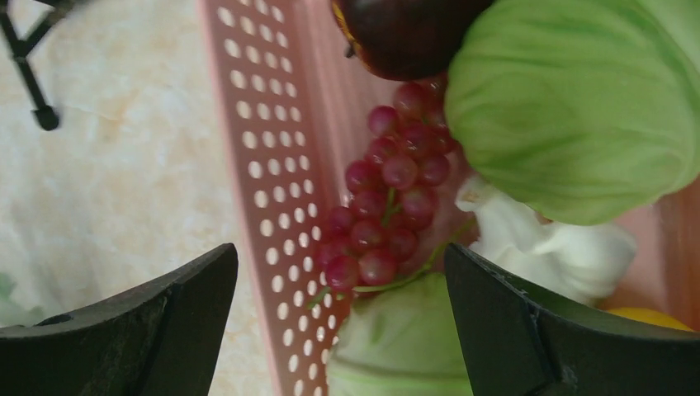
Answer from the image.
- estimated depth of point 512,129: 4.8 inches
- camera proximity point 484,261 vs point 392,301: Point 484,261
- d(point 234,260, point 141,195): 8.6 inches
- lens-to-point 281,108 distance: 8.1 inches
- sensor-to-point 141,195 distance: 12.1 inches
